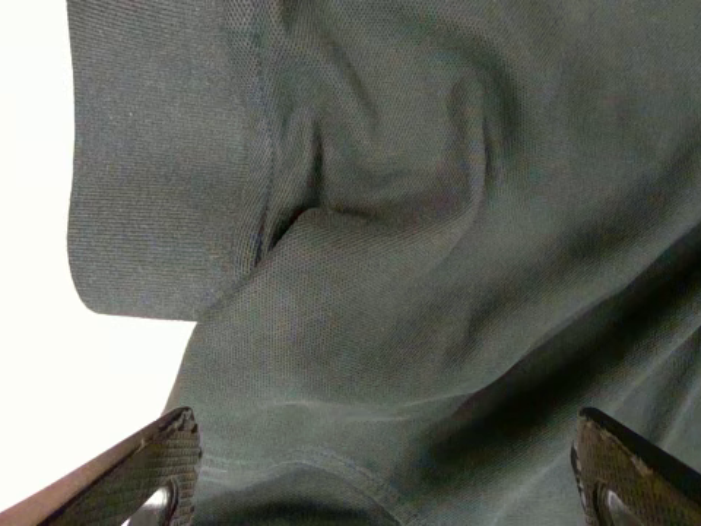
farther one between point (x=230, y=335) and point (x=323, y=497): point (x=323, y=497)
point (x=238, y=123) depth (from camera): 6.1 in
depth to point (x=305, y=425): 7.3 in
